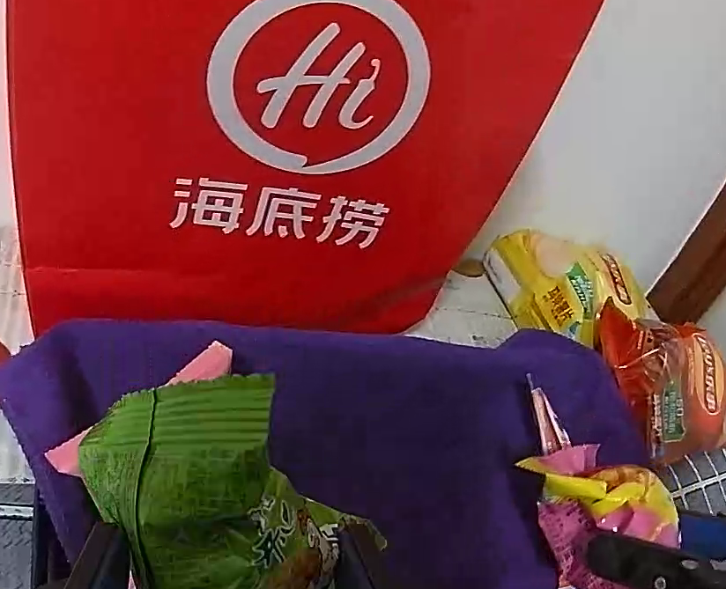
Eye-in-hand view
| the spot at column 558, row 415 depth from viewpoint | 32.4 cm |
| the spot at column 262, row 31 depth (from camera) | 17.2 cm |
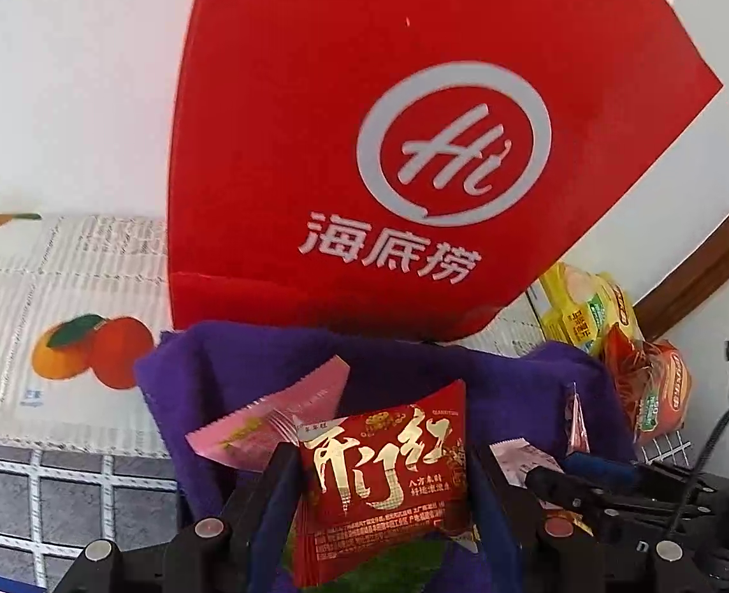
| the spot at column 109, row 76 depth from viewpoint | 18.2 cm |
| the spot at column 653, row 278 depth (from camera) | 52.4 cm |
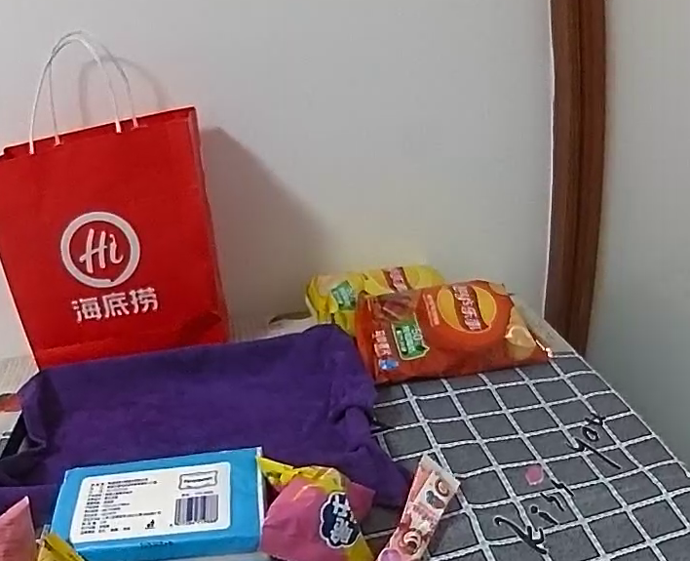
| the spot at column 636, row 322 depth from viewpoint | 71.7 cm |
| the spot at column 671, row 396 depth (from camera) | 64.7 cm |
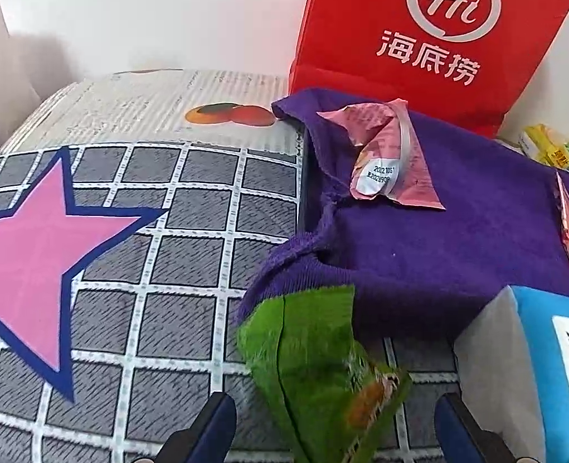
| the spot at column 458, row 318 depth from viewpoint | 14.9 cm |
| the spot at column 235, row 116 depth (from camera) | 30.5 cm |
